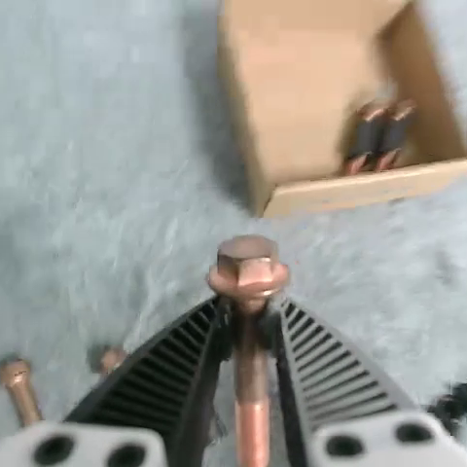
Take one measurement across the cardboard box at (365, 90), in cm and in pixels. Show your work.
Physical size ≈ 15.7 cm
Opposite edges: (233, 113), (440, 77)
Size in the image = √((440 - 233)² + (113 - 77)²) = 210 px
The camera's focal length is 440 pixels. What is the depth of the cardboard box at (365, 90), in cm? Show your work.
Depth = focal length · physical size / size in the image = 440 · 15.7 / 210 = 32.9 cm
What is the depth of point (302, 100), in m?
0.33
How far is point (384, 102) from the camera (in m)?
0.34
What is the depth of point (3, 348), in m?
0.25
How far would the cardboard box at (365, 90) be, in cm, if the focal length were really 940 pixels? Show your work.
Depth = focal length · physical size / size in the image = 940 · 15.7 / 210 = 70.3 cm
